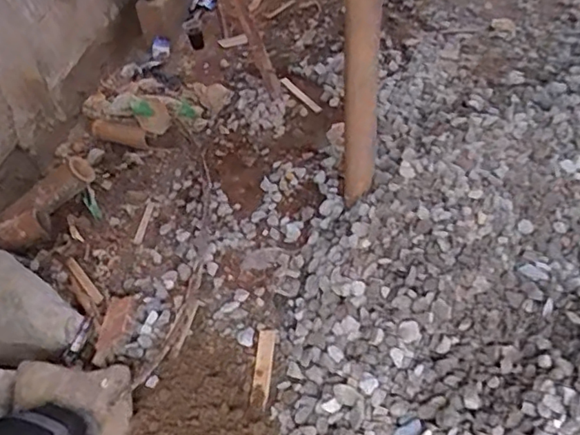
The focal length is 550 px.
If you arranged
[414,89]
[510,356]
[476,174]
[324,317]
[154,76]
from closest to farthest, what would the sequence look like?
[510,356]
[324,317]
[476,174]
[414,89]
[154,76]

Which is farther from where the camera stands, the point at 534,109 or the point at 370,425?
the point at 534,109

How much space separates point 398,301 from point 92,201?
914 millimetres

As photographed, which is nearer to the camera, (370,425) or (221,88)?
(370,425)

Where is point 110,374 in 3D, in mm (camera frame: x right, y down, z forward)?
(-344, 302, 1054)

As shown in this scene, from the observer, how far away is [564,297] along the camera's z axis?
1.008 meters

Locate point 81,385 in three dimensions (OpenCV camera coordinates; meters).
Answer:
(-0.391, 0.316, 1.030)

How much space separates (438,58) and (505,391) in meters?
1.282

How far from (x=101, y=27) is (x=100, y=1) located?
0.397 feet

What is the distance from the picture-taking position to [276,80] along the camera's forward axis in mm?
1918

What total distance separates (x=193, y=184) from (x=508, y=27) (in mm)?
1260

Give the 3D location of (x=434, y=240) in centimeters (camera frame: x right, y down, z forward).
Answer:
(30.3, 4.8, 113.9)

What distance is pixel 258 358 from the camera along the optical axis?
3.690 ft

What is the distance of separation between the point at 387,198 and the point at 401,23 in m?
1.323

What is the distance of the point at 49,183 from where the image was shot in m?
1.473

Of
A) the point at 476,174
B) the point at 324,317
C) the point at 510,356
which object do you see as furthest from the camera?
the point at 476,174

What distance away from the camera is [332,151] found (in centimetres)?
159.1

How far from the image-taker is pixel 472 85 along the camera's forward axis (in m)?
1.660

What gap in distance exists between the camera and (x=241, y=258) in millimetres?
1359

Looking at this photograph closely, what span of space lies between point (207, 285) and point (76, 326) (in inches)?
11.86

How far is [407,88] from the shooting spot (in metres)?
1.715

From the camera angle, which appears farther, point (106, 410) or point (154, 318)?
point (154, 318)

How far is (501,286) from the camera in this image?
41.67 inches
